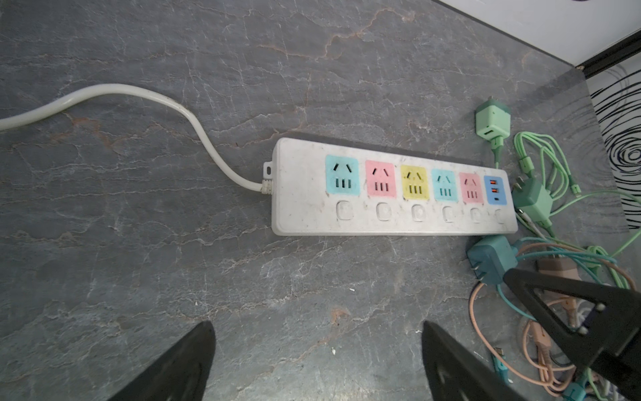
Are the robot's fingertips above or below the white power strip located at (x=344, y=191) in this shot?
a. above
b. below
b
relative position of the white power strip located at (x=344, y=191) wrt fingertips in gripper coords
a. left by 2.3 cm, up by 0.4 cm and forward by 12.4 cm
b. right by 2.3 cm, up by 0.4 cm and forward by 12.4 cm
b
